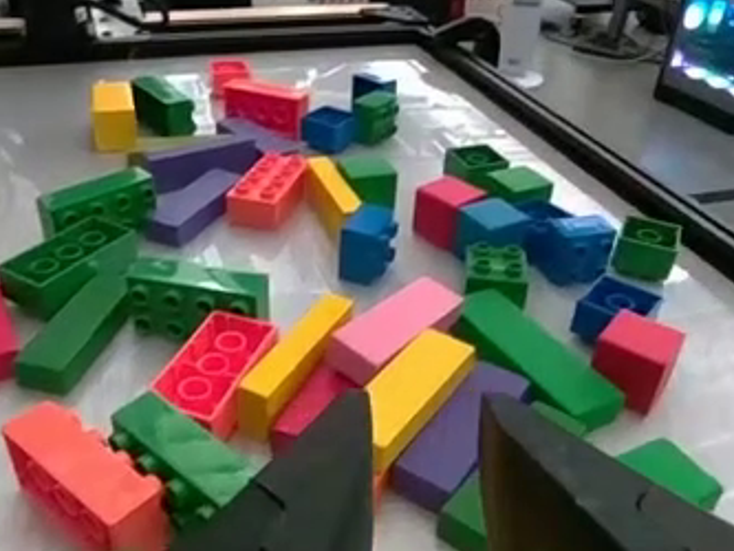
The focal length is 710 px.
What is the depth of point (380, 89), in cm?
56.5
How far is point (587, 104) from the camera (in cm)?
312.5
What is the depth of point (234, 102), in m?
0.547
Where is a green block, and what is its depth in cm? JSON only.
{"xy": [49, 272], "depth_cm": 34.1}
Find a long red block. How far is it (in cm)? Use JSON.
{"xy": [78, 477], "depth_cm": 23.5}
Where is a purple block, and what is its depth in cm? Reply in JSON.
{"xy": [437, 463], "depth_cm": 27.1}
